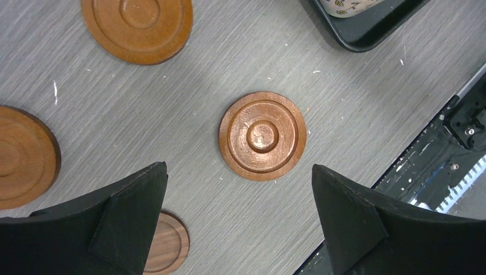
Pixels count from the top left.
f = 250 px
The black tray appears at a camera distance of 0.31 metres.
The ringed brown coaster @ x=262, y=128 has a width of 0.11 metres.
